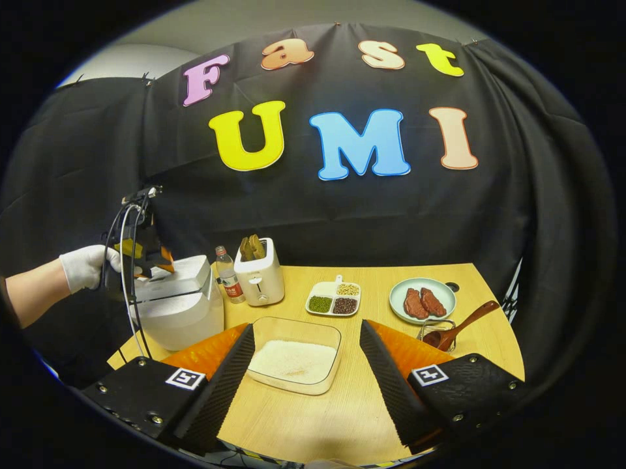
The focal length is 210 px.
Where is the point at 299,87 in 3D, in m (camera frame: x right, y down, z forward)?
(-0.045, -0.641, 0.621)

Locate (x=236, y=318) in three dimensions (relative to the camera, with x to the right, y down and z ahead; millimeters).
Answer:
(-222, 276, 541)

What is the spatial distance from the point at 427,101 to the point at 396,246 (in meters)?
0.700

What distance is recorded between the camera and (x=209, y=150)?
0.740m

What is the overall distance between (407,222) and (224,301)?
74.1 cm

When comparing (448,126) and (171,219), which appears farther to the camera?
(171,219)

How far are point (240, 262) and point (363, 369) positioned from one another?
0.437 meters

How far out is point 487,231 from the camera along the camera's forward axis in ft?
2.178

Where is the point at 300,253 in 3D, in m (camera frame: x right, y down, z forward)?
(-0.053, 0.088, 0.878)

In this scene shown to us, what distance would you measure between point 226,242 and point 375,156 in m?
0.744

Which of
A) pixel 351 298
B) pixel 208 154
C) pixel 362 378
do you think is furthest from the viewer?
pixel 208 154

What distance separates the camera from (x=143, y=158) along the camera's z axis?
716mm

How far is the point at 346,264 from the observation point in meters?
0.867

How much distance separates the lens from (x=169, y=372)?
0.179 ft

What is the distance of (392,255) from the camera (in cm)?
82.0

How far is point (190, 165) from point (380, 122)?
801 mm

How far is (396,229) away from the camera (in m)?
0.783

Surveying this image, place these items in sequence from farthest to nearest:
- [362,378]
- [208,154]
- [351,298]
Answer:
[208,154], [351,298], [362,378]

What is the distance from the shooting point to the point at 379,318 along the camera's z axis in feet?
1.626

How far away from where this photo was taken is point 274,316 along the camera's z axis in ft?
1.799

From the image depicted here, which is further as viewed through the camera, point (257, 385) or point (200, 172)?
point (200, 172)

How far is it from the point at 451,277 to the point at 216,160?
1.026 meters

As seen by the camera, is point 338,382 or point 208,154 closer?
point 338,382
